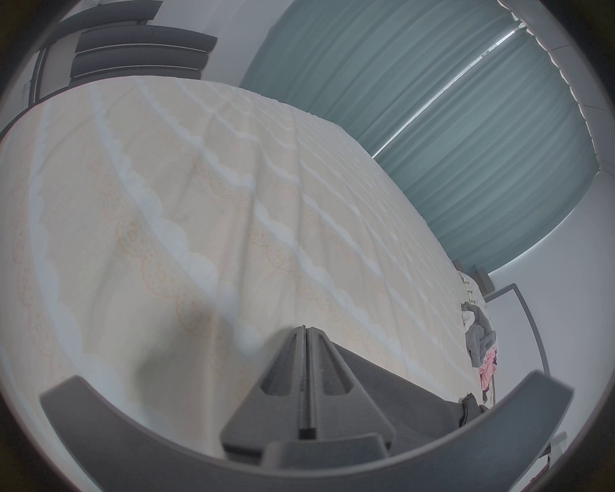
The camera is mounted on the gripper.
Query: How much distance lies between the point at 299,121 and the point at 420,201, point to point (mm)? Roughly is fine.
Result: 1334mm.
Query: How much distance lies between the point at 191,330 and the point at 204,369, point to point (mm)? Roughly is fine.
Result: 21mm.
Query: How much distance lies between the point at 386,161 and the point at 172,295, point to point (mm)? Roughly is fine.
Result: 1590mm.
Query: Give me the range from the camera to the point at 386,161. Give it in mm. Roughly is fine.
Result: 1253mm.
Query: Which is closest to the camera between the point at 172,295 and the point at 413,170?
Result: The point at 172,295.
